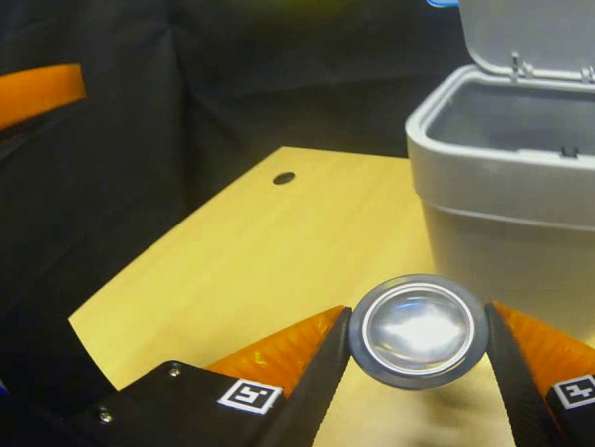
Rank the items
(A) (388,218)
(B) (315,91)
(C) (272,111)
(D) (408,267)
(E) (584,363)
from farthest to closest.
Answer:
(C) (272,111) > (B) (315,91) > (A) (388,218) > (D) (408,267) > (E) (584,363)

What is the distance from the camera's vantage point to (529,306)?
197 millimetres

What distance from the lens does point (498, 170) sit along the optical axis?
12.8cm

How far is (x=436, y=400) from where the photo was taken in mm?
277

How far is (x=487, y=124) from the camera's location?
25.2 cm

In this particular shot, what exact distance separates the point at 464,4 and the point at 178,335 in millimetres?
601

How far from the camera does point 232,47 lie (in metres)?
0.722

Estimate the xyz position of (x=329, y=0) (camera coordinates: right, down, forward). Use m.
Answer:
(0.016, -0.505, 0.507)

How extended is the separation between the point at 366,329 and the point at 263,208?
20.56 inches

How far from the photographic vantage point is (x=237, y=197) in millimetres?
694

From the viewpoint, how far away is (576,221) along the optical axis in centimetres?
11.9

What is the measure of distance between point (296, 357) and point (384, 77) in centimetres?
62.2

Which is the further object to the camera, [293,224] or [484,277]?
[293,224]

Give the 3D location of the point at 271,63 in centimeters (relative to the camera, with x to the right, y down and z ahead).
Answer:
(-9.5, -42.5, 69.4)

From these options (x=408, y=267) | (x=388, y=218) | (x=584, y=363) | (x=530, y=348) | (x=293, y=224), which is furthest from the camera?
(x=293, y=224)

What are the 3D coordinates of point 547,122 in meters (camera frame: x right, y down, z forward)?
(0.227, -0.105, 0.213)

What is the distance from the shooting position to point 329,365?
0.111 metres

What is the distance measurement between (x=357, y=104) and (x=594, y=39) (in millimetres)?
537

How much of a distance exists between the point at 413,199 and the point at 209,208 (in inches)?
17.05

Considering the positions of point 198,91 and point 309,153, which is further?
point 198,91

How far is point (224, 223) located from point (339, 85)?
409mm

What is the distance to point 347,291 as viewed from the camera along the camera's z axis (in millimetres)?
425

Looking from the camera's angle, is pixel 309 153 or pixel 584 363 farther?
pixel 309 153
